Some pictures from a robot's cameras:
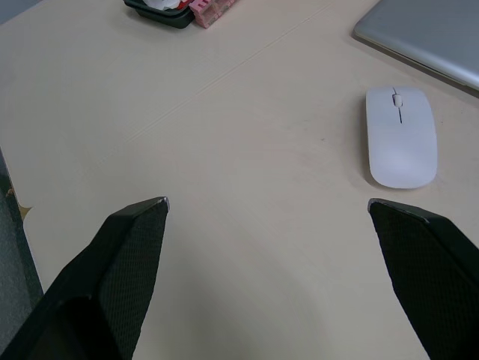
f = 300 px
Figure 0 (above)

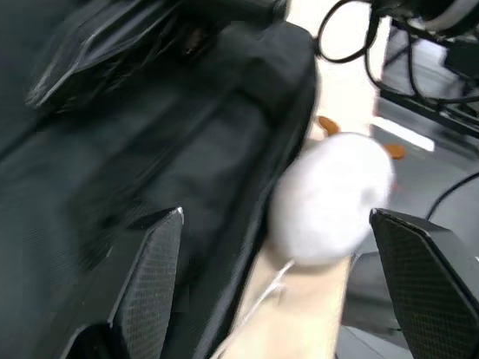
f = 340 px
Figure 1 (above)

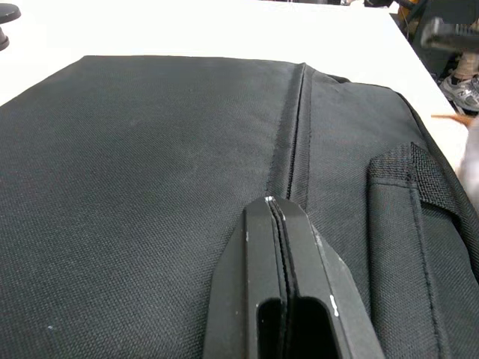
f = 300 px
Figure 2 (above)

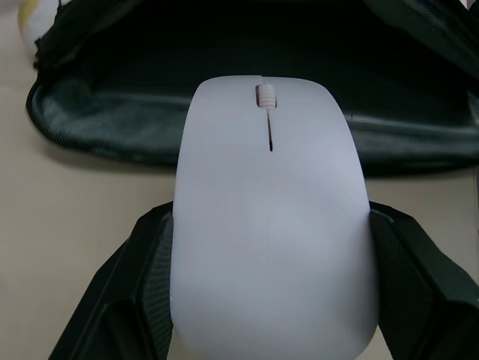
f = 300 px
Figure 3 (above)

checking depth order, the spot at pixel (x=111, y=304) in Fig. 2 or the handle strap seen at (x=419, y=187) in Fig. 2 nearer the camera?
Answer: spot at pixel (x=111, y=304) in Fig. 2
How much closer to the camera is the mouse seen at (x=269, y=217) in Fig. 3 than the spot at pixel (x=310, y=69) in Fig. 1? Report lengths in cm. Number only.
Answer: 17.8
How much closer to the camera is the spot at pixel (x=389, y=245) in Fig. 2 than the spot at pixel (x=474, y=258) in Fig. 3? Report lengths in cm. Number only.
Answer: 6.3
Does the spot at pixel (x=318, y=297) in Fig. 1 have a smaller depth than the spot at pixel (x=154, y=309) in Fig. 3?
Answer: No.
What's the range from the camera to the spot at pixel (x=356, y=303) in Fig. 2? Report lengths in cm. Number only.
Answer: 6.1
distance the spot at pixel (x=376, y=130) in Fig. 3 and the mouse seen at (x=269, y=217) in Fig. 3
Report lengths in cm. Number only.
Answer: 16.5
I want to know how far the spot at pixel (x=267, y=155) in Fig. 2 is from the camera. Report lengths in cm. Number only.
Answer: 12.9
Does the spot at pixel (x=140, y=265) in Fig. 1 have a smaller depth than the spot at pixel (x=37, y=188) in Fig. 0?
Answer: Yes.
